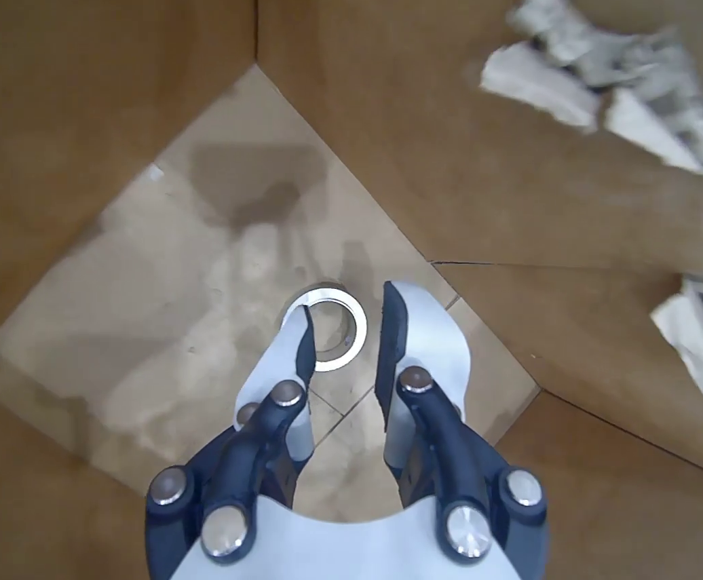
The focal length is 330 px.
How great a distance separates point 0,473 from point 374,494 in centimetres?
20.8

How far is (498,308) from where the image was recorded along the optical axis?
18.7cm

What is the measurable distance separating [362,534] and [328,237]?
0.530ft

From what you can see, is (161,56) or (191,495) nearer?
(191,495)

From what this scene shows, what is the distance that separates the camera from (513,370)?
0.243 meters

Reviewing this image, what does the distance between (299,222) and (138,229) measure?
0.280 ft

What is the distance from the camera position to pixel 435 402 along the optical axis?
3.03 inches

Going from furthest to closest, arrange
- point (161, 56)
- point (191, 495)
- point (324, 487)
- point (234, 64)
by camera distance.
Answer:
point (324, 487)
point (234, 64)
point (161, 56)
point (191, 495)

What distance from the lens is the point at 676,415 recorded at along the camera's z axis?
129 millimetres

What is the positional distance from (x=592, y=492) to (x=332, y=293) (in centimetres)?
18.9

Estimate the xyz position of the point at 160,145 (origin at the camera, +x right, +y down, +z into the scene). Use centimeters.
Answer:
(-9.7, -7.1, 16.6)

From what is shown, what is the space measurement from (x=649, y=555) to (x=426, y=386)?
0.174 meters

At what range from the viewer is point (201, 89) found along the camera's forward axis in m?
0.154

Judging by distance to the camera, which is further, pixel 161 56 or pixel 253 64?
pixel 253 64

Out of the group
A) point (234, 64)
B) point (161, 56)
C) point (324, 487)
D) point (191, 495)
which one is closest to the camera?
point (191, 495)

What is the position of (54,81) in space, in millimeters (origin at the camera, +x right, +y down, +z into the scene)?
(-83, -58, 89)

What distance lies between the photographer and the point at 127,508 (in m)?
0.184

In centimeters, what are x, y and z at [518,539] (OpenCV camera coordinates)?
(3.1, 4.7, 5.8)

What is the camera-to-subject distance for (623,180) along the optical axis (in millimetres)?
71

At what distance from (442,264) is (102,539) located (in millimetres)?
234

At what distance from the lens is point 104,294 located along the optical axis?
17.9 cm

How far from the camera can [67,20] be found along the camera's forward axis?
76 millimetres

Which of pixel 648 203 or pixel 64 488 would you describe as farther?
pixel 64 488
